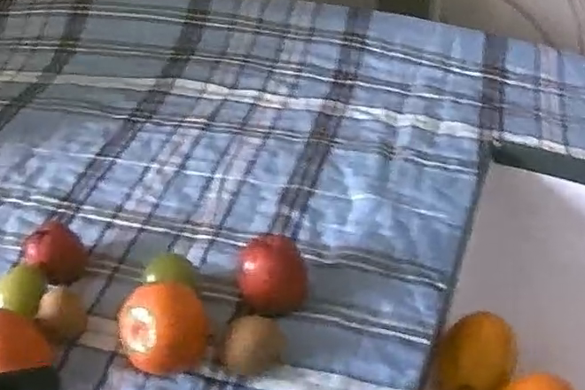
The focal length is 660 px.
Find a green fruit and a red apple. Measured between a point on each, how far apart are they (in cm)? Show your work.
Green fruit: at (21, 288), depth ≈ 29.4 cm
Red apple: at (272, 280), depth ≈ 28.6 cm
Gap across the image ≈ 11.6 cm
Depth gap = 29.4 − 28.6 = 0.8 cm
Total distance = √(gap across the image² + depth gap²) = √(11.6² + 0.8²) = 11.6 cm
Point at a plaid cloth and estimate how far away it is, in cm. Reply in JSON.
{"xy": [193, 124], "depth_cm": 42.7}
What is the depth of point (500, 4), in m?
0.583
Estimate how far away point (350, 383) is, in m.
0.269
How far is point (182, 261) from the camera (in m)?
0.301
